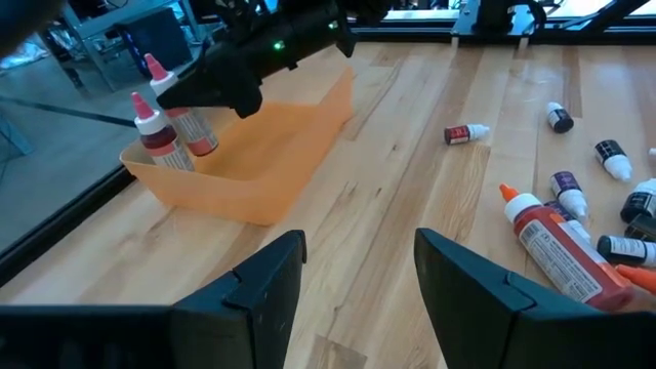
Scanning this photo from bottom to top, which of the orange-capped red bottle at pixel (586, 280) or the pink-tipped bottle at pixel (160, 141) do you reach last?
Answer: the pink-tipped bottle
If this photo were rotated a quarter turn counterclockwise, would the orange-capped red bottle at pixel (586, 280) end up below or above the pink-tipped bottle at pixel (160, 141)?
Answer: above
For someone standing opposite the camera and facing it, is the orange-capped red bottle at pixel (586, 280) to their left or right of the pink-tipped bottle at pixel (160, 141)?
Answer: left
